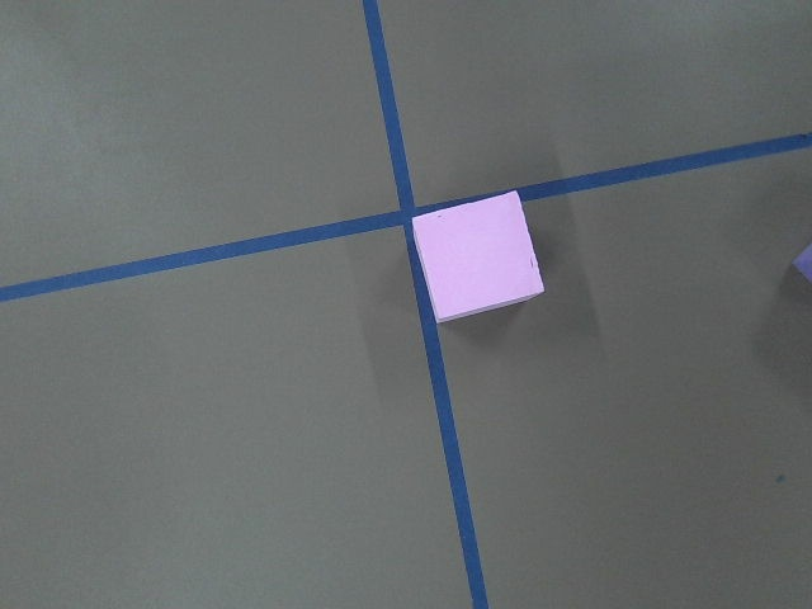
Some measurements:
Prompt: In the real world, how wide is the light pink cube seen at (475, 248)? Answer in a sentence.
Response: The true width of the light pink cube seen at (475, 248) is 6.3 centimetres.

Prompt: What's the camera's distance to the light pink cube seen at (475, 248)? Answer in a sentence.
Response: The camera depth at the light pink cube seen at (475, 248) is 33.6 centimetres.

